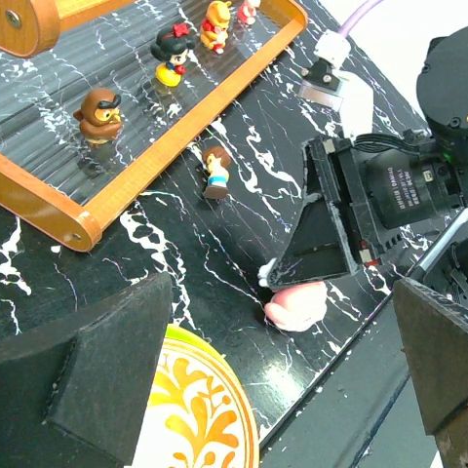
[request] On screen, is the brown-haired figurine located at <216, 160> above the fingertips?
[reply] Yes.
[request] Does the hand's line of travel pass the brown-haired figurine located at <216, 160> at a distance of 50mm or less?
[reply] No
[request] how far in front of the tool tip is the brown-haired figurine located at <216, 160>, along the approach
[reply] Something like 20.3cm.
